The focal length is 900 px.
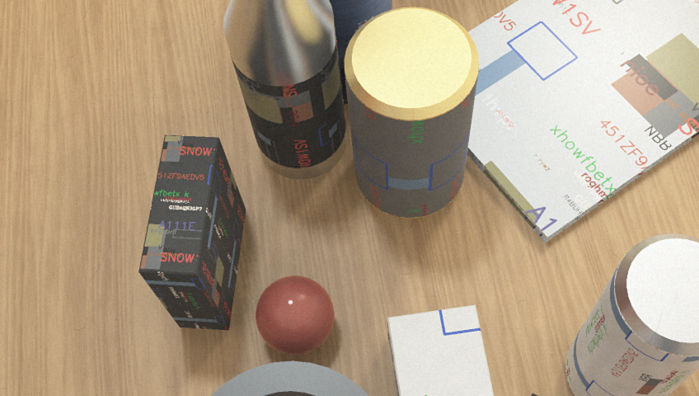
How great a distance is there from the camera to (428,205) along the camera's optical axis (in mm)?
517

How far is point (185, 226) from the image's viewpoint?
1.443ft

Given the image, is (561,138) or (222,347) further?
(561,138)

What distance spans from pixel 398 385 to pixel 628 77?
0.812ft

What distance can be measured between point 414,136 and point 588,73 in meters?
0.173

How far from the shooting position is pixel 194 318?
493 millimetres

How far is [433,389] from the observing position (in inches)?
17.82

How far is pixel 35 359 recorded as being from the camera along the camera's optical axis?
20.02 inches

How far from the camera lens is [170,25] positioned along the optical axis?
23.79 inches

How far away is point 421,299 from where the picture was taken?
51.2cm

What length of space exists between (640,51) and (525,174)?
4.54 inches

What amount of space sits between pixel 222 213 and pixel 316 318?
74 millimetres

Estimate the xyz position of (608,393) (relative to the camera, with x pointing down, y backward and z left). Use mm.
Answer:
(95, -437, -126)

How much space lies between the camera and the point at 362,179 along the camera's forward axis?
51.7cm

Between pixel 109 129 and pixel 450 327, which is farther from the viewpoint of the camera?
pixel 109 129

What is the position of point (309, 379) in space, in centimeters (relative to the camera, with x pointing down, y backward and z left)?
(9.0, -44.7, 2.0)

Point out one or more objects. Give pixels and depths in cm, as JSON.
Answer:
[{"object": "box", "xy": [194, 233], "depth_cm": 43.8}, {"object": "can", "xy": [410, 109], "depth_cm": 42.5}, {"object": "ball", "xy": [294, 315], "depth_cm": 46.8}]

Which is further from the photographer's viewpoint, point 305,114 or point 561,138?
point 561,138
